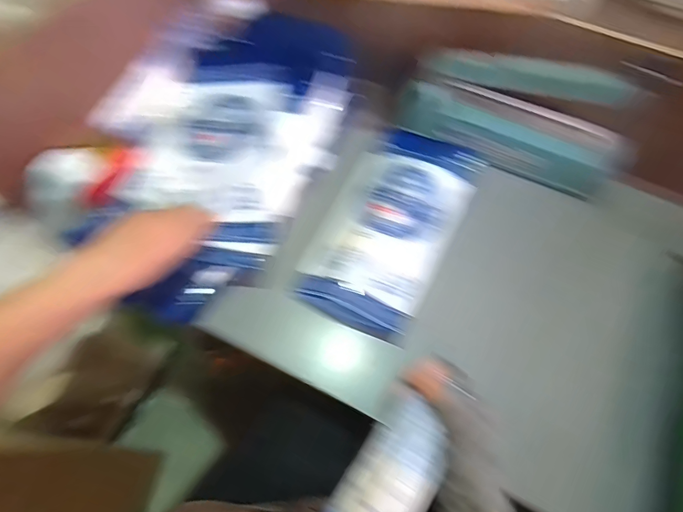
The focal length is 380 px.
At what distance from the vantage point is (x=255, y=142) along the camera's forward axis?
53.4 centimetres

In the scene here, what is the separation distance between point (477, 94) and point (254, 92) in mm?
326

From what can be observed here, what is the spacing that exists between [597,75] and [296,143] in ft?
1.309

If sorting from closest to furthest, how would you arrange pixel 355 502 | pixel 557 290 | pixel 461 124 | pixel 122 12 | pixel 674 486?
pixel 355 502 < pixel 674 486 < pixel 557 290 < pixel 461 124 < pixel 122 12

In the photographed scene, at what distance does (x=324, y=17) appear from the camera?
675mm

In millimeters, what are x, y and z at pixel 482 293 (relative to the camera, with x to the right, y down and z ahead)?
(208, 55, 540)

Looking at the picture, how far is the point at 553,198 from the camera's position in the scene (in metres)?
0.508

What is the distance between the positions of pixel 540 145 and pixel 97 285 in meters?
0.570

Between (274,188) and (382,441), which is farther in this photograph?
(274,188)

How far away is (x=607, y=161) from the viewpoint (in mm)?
469

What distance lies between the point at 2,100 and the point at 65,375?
126.2 cm

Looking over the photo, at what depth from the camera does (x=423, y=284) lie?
1.537 feet

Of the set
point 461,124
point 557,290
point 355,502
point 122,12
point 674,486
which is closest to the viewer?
point 355,502

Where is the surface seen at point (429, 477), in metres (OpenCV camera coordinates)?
(0.077, 0.190, 0.312)

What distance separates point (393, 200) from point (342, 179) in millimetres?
83

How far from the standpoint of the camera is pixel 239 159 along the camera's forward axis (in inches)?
21.01

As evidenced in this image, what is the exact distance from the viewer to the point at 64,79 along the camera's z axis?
1568 millimetres

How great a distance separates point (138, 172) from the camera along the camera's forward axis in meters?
0.560

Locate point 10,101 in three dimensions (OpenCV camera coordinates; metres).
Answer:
(-1.190, -0.557, 1.476)

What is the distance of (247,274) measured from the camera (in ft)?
1.605

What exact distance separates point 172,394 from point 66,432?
0.221m

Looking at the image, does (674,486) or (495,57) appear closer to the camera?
(674,486)

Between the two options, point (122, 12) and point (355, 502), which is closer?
point (355, 502)
